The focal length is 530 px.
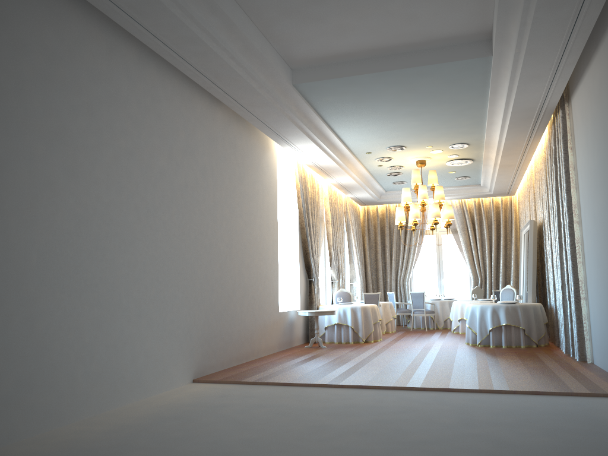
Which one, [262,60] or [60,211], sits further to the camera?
[262,60]

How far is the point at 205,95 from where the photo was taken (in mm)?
7977

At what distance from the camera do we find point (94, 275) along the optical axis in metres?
5.40

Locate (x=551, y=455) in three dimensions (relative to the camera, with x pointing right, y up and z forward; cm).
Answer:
(177, -162, 377)

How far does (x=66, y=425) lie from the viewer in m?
4.93

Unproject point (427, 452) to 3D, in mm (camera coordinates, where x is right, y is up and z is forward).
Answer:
(915, -1657, 3892)

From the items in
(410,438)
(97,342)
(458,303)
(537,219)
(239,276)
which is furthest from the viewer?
(458,303)

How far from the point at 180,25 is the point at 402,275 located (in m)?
13.1

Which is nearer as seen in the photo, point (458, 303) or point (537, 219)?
point (537, 219)

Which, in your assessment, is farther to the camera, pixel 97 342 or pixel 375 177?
pixel 375 177

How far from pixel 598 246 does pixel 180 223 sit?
5.71m

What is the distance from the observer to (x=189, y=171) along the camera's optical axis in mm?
7389

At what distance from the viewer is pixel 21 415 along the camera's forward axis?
14.6ft

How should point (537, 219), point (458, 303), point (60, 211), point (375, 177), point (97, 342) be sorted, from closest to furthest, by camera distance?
point (60, 211)
point (97, 342)
point (537, 219)
point (458, 303)
point (375, 177)

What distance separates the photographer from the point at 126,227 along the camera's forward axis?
235 inches

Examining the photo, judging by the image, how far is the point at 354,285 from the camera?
16900mm

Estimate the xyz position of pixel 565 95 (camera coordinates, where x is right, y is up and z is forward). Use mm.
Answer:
(4224, 2143, 8504)

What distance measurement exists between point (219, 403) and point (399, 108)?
19.4 ft

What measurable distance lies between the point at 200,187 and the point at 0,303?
3.71 meters

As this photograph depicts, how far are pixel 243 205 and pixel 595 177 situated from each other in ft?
17.7

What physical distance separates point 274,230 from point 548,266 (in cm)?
575

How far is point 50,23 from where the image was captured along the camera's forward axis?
5.01m

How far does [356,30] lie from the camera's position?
6934mm
